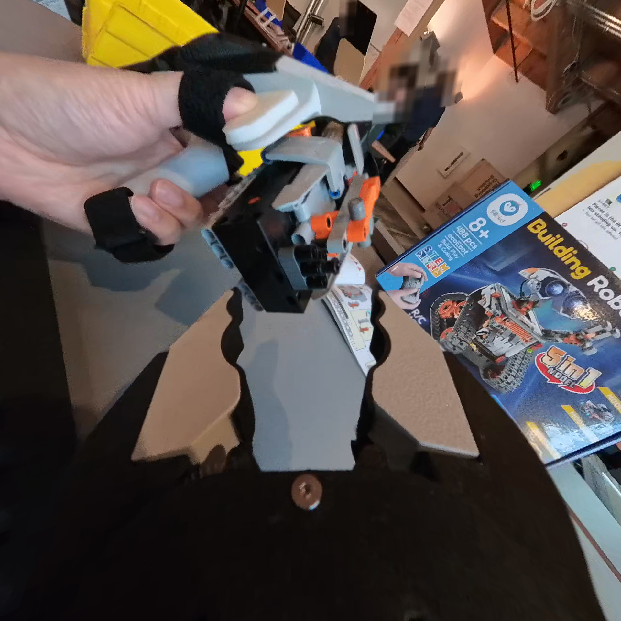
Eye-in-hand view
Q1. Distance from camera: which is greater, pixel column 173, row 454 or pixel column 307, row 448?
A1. pixel column 307, row 448

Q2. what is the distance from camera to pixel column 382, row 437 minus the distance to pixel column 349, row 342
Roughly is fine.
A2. -9 inches

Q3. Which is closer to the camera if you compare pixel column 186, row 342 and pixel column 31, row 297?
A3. pixel column 186, row 342

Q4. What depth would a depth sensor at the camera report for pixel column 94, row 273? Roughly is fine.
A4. 7 inches

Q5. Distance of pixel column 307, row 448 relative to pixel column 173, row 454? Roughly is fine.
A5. 6 inches

